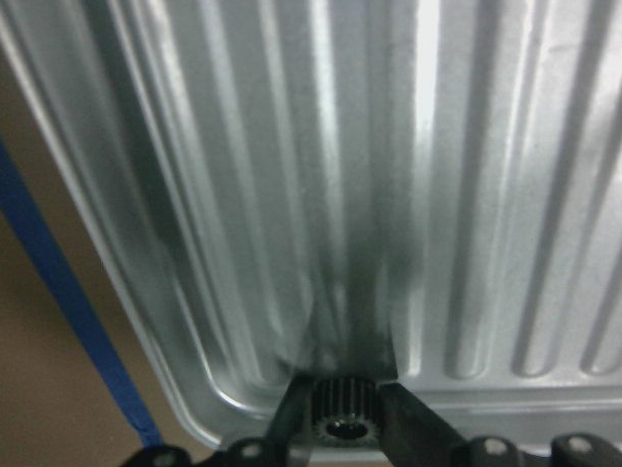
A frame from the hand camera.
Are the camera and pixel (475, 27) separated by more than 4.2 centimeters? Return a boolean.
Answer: true
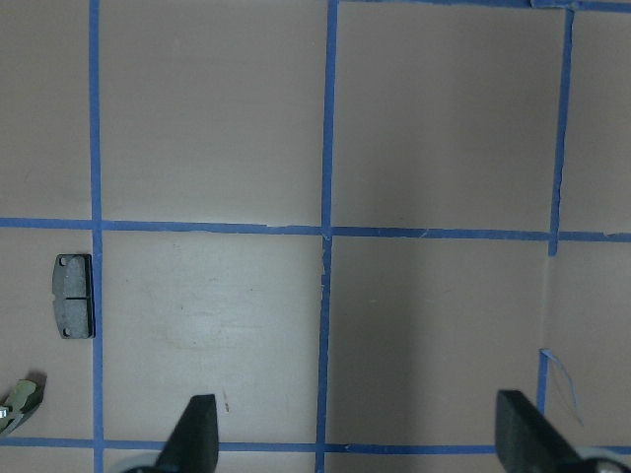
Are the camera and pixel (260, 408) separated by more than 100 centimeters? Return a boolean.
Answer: false
